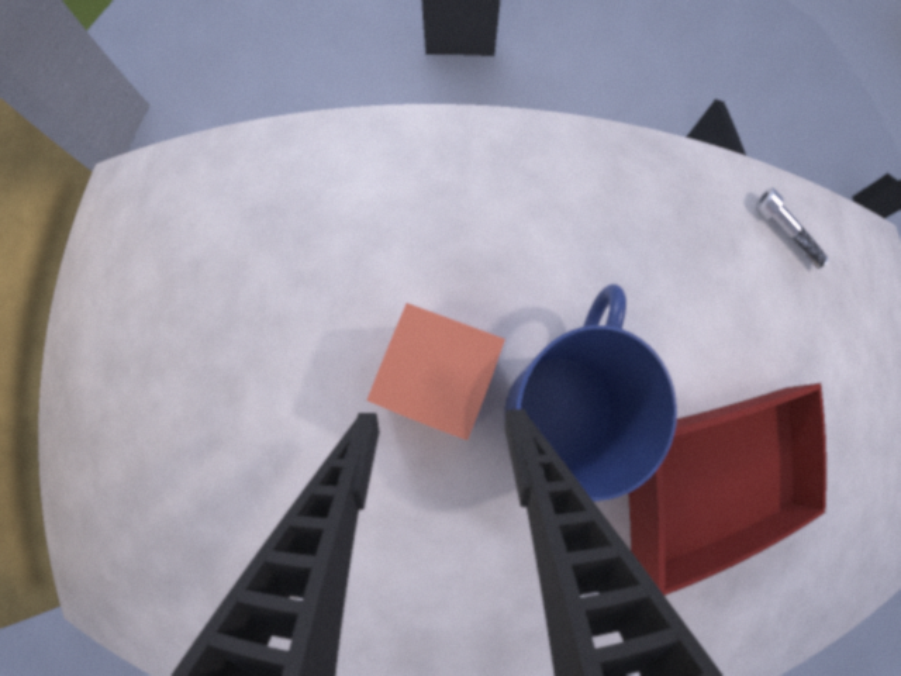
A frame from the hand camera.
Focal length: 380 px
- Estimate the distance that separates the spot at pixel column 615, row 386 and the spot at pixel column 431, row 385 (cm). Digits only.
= 12.5
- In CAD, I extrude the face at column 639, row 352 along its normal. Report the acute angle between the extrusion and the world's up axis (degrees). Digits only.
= 86
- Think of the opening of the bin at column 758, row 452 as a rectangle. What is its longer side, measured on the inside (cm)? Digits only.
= 17.3
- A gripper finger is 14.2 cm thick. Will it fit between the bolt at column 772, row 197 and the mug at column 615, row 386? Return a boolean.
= true
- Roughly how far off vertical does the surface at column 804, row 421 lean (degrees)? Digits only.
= 0
